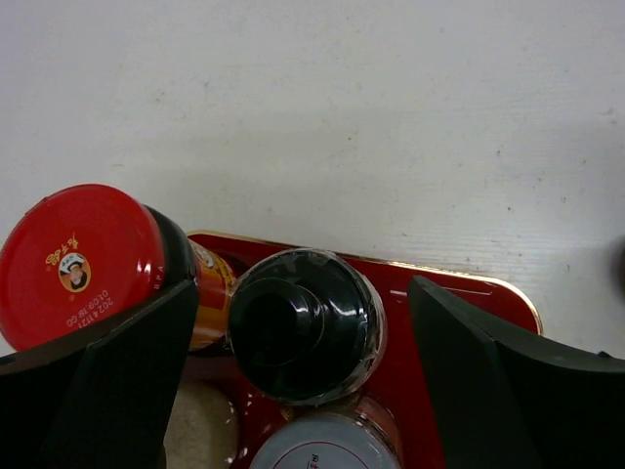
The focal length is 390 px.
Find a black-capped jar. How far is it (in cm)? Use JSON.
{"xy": [303, 322], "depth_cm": 13.4}
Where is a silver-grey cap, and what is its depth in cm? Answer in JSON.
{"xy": [322, 454], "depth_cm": 14.0}
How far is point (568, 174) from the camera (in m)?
0.247
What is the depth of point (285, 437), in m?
0.143
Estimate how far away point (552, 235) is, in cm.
23.9
